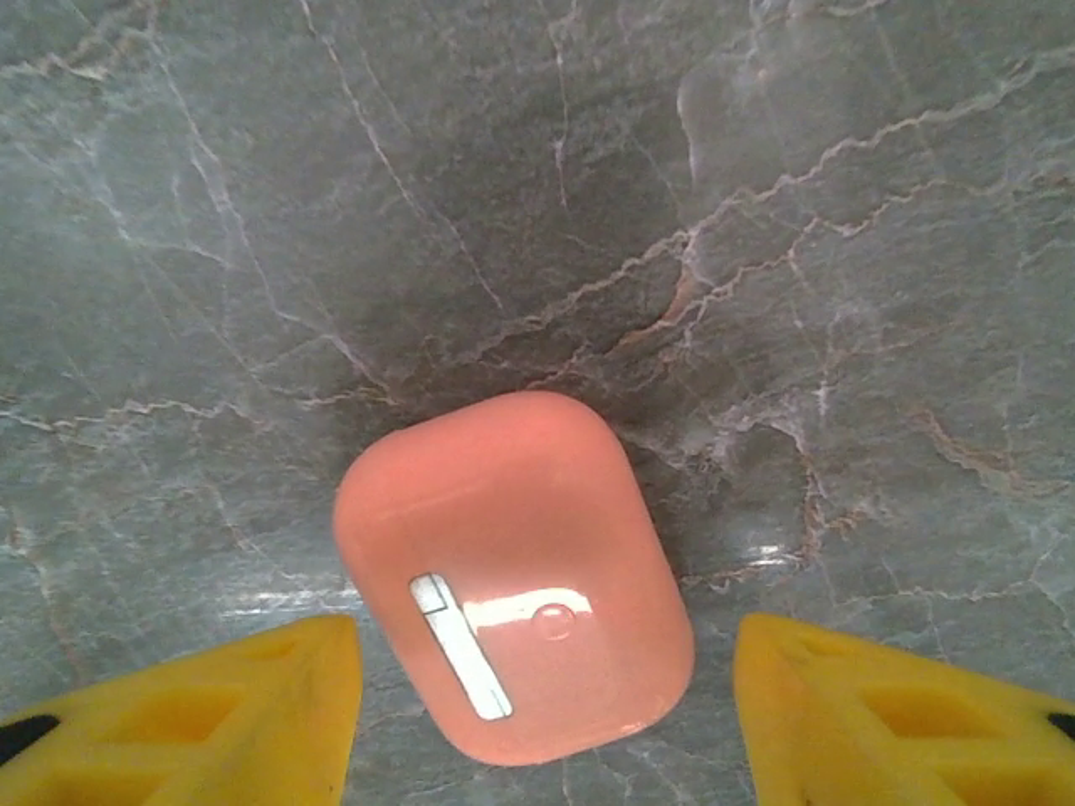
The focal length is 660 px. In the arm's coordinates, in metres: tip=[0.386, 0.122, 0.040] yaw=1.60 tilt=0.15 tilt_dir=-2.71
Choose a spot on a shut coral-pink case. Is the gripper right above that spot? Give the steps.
Shut coral-pink case: pixel (513, 580)
Going straight down, the gripper lands at: (546, 644)
Error right in the picture ≈ -0.005 m
Error up in the picture ≈ 0.011 m
Picture right, in the arm's axes = (cos(yaw), sin(yaw)) = (cos(1.60), sin(1.60)) = (-0.029, 1.000)
Picture up, in the arm's axes = (-sin(yaw), cos(yaw)) = (-1.000, -0.029)
Move = error right × picture right + error up × picture up = -0.005 × (-0.029, 1.000) + 0.011 × (-1.000, -0.029) = (-0.011, -0.005) m
Goal = tip + move = (0.386, 0.122) + (-0.011, -0.005) = (0.375, 0.117) m
Distance to move = √((-0.011)² + (-0.005)²) = 0.012 m
Lined up (within 0.02 m)? 0.012 < 0.02, so yes
